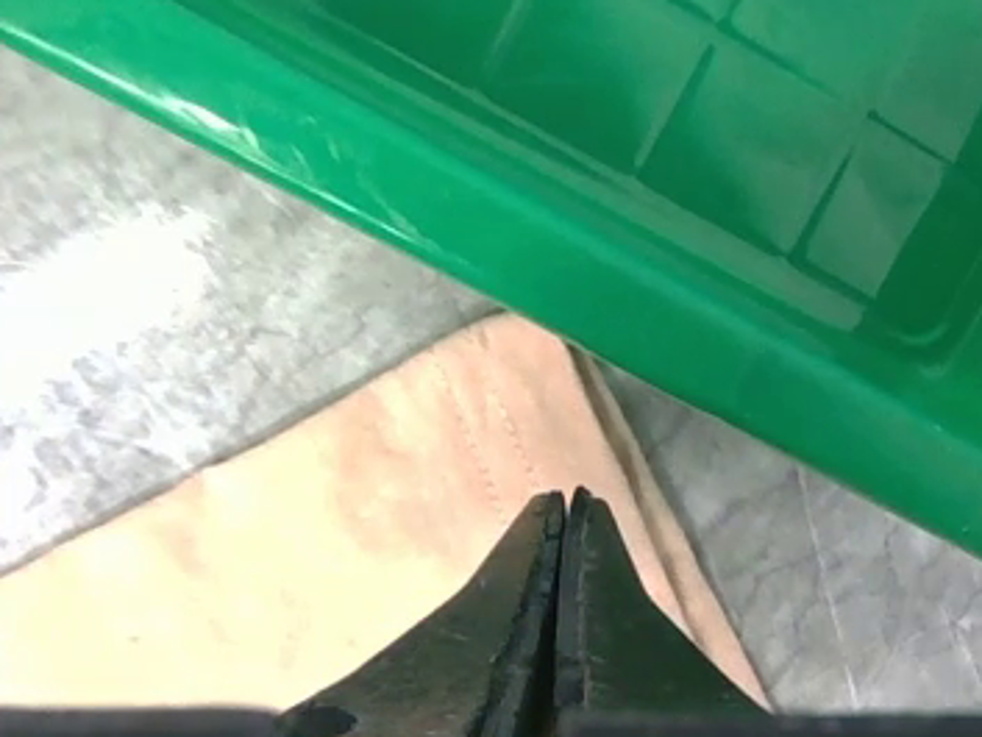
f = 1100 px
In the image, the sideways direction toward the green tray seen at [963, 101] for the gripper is right.
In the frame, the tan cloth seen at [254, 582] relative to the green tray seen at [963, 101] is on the left.
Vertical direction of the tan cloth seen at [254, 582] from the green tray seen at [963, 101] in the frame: down
